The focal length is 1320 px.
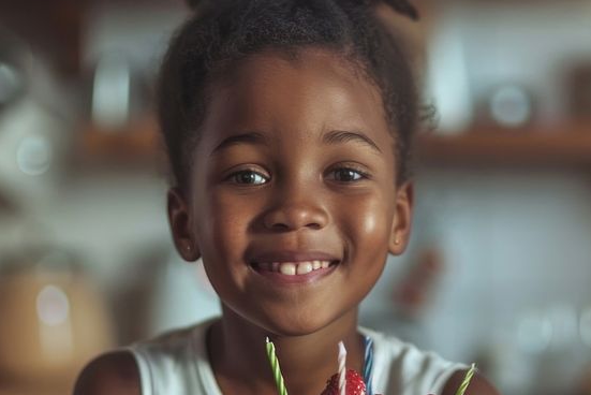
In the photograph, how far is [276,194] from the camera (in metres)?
1.10

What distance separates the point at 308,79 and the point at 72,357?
1753mm

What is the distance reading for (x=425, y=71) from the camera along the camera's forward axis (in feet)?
8.76

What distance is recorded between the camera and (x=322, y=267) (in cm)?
111

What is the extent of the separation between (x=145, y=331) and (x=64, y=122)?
552 mm

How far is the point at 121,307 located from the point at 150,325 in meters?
0.27

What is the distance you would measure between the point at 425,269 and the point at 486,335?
0.21m

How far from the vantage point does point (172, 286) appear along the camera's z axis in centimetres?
277

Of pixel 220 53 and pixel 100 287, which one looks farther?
pixel 100 287

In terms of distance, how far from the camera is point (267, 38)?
1173 mm

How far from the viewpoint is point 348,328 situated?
49.5 inches

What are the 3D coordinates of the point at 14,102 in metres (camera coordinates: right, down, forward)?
(-0.63, -0.21, 2.98)

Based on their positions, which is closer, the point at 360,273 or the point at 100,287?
the point at 360,273

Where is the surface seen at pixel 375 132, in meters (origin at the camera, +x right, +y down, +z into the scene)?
(0.07, -0.06, 1.17)

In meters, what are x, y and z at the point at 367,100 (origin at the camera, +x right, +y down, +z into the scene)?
(0.06, -0.09, 1.18)

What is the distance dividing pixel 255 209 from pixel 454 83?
177cm

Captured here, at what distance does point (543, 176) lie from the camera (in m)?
2.91

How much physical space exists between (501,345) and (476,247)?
323 mm

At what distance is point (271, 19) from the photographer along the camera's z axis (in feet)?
3.89

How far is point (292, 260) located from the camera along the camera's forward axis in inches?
42.7

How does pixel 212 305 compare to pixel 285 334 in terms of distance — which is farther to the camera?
pixel 212 305
